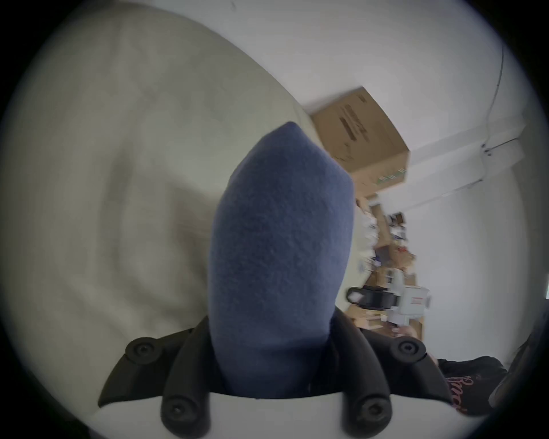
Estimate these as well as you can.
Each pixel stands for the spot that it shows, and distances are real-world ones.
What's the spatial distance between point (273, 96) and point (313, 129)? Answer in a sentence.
A string stretched from point (273, 96) to point (313, 129) would measure 47.5 cm.

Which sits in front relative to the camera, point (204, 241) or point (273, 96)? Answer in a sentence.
Of point (204, 241) and point (273, 96), nearest the camera position is point (204, 241).

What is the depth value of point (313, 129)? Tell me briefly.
Measured from the camera, point (313, 129) is 94.2 cm away.

